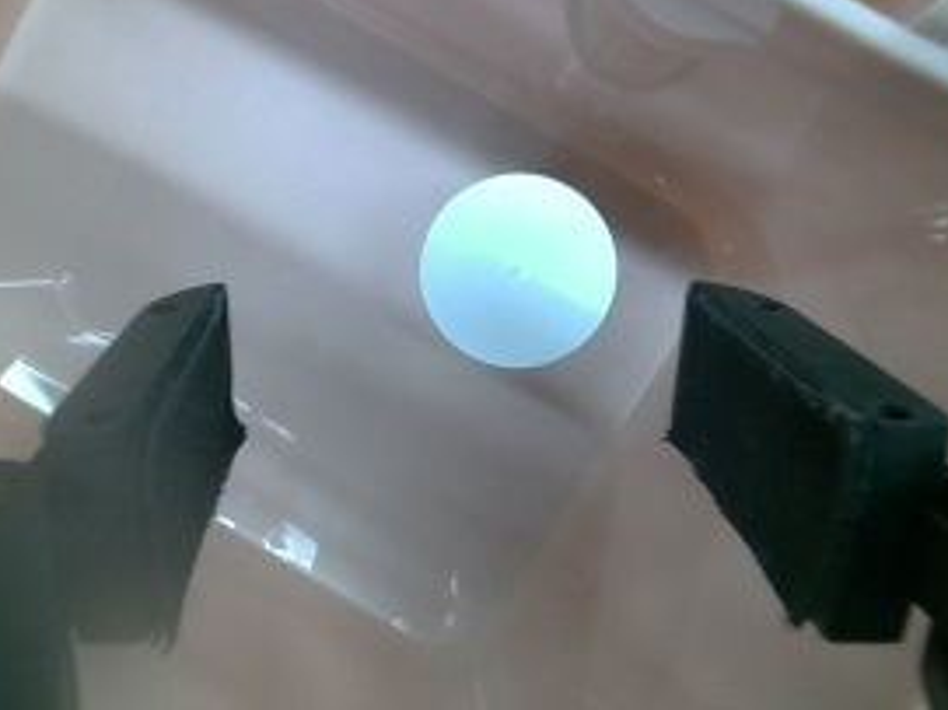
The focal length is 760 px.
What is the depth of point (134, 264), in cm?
21.8
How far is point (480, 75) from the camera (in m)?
0.204
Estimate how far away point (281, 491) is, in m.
0.221
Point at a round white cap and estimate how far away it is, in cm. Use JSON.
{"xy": [515, 271], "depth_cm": 15.5}
